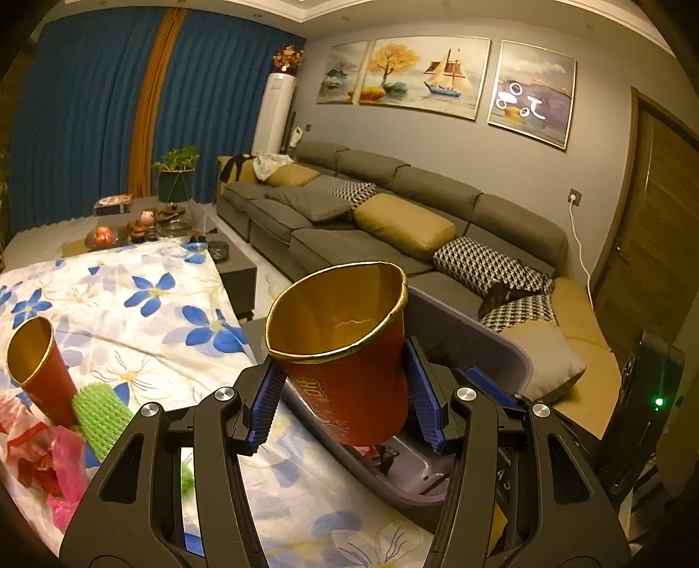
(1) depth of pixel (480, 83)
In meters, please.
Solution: About 1.377 meters from the camera.
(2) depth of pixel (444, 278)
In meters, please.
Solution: About 1.330 meters from the camera.
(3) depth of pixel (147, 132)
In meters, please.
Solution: About 1.919 meters from the camera.
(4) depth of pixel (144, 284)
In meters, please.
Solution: About 0.322 meters from the camera.
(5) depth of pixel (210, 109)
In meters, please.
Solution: About 2.308 meters from the camera.
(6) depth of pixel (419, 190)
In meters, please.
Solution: About 1.729 meters from the camera.
